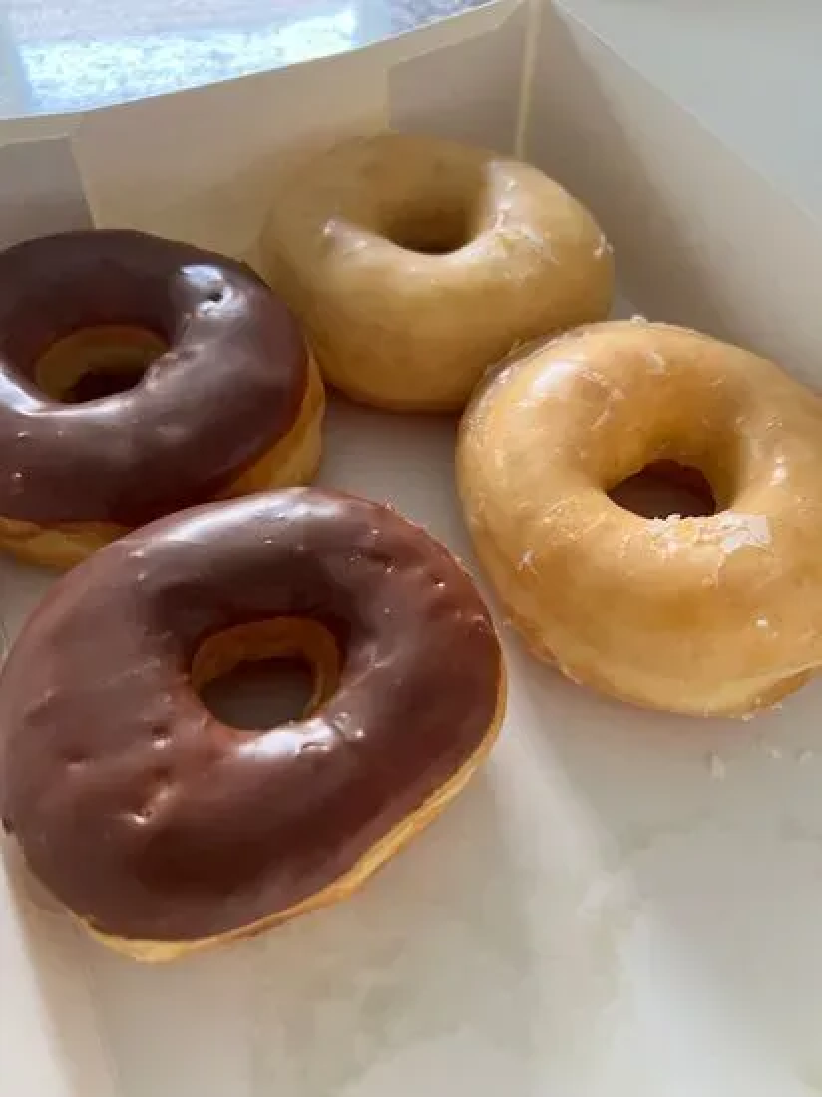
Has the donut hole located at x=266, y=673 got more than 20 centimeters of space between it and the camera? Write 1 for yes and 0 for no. 1
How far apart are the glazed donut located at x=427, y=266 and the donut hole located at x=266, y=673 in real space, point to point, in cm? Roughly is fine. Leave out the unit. 11
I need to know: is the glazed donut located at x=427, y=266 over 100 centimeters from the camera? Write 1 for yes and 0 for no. 0
